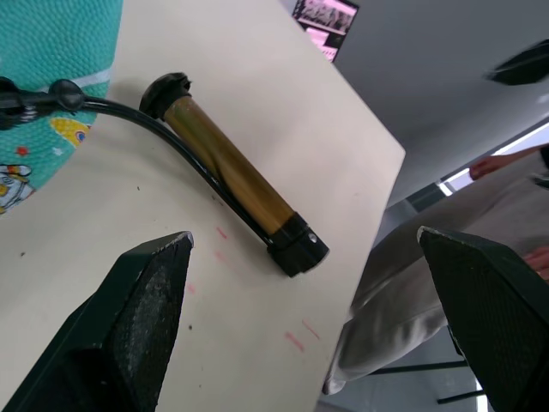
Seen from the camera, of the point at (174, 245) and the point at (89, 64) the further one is the point at (89, 64).
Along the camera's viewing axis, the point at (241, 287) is 0.243 m out.
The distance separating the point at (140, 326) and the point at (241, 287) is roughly 0.181 m.
